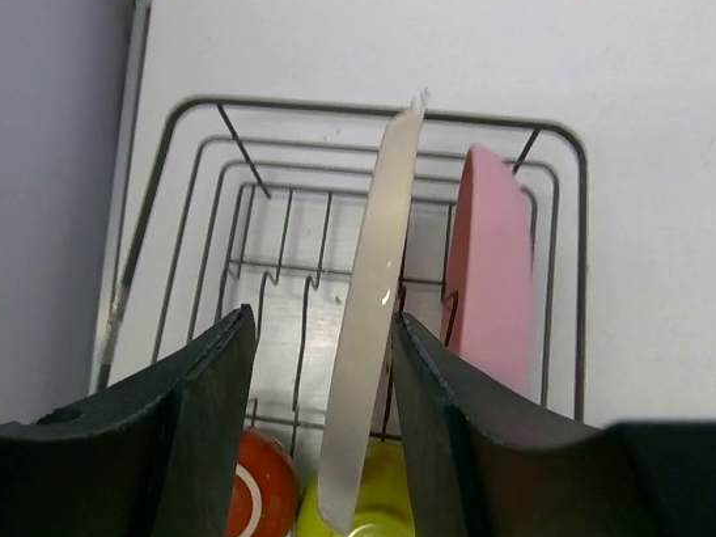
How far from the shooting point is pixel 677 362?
0.367m

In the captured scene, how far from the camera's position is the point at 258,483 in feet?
0.957

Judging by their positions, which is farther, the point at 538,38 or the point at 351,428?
the point at 538,38

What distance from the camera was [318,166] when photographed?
0.417 m

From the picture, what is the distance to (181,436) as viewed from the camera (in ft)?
0.279

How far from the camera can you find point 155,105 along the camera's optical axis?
17.37 inches

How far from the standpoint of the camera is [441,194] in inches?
16.03

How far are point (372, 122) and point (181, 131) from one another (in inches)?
6.47

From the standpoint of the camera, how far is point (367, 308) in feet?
0.562

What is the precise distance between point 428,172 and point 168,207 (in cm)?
21.6

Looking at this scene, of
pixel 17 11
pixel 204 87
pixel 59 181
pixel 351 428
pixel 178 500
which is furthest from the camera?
pixel 204 87

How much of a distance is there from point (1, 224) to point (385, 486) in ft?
1.014

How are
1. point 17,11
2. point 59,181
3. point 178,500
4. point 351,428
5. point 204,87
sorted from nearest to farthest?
point 178,500 → point 351,428 → point 17,11 → point 59,181 → point 204,87

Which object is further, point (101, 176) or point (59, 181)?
point (101, 176)

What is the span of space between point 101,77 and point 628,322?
0.491 metres

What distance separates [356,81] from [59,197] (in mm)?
262

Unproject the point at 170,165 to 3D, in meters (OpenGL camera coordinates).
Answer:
(-0.159, 0.087, -0.428)

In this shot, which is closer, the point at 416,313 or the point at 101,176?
the point at 416,313

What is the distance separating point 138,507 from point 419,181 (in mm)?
366

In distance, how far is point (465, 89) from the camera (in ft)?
1.388

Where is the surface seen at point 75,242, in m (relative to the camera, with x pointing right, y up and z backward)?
(-0.238, 0.022, -0.422)

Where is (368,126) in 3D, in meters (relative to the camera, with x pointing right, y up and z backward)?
(0.009, 0.118, -0.423)

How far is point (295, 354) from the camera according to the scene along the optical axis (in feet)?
1.272
